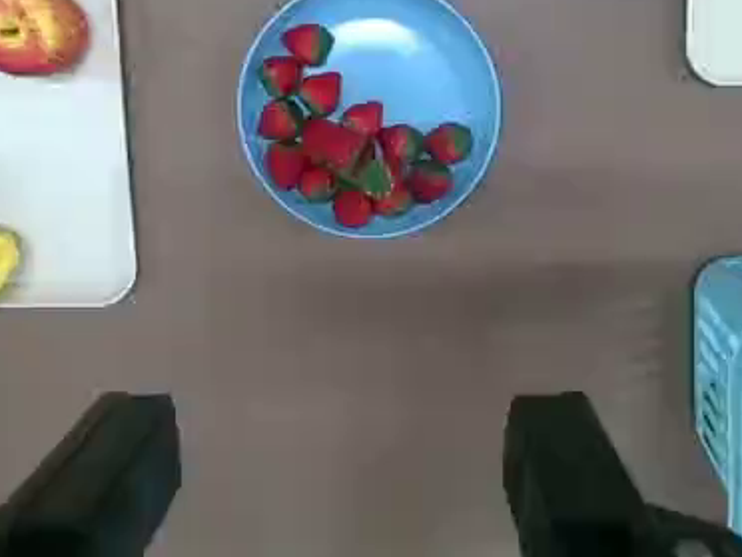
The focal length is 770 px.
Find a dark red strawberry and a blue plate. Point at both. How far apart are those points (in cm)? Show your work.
Dark red strawberry: pixel (308, 40), depth ~ 56.7 cm
Blue plate: pixel (405, 50), depth ~ 59.2 cm
Difference in the image plane ~ 7.2 cm
Depth difference = 59.2 - 56.7 = 2.5 cm
Total distance = sqrt(difference in the image plane**2 + depth difference**2) = sqrt(7.2**2 + 2.5**2) = 7.6 cm
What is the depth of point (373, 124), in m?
0.580
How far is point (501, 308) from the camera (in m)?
0.633
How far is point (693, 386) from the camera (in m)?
0.642
